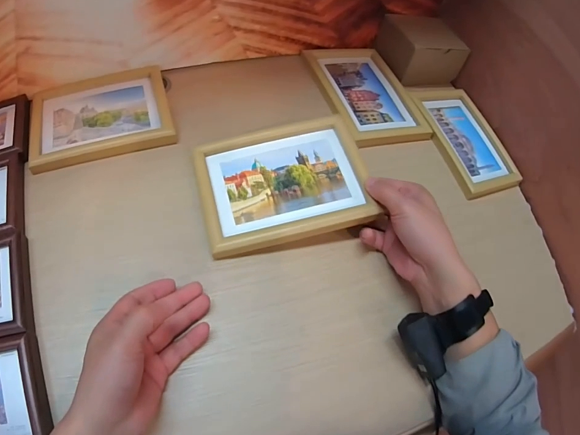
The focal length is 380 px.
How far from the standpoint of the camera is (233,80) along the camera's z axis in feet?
1.79

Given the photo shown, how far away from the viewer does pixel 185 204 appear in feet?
1.37

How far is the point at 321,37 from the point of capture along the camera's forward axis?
0.58 m

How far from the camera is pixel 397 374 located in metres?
0.37

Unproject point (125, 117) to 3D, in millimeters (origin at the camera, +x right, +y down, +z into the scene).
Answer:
(-216, -139, 462)

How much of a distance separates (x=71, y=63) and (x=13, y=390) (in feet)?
1.44

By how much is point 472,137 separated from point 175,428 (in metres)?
0.60

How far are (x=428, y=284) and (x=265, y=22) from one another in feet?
1.38

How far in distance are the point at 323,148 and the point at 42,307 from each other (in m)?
0.37

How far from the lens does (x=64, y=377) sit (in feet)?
0.98

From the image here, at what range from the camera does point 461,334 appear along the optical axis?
0.34 meters

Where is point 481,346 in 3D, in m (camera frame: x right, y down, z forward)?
(0.203, 0.122, 0.333)

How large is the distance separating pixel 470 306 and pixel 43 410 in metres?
0.43

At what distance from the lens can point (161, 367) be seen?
31.1 centimetres

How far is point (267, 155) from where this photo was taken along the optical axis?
1.469 feet

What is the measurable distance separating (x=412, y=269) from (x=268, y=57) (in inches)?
15.65

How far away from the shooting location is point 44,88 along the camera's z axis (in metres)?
0.45

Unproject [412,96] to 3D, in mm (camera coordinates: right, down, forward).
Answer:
(210, -195, 579)
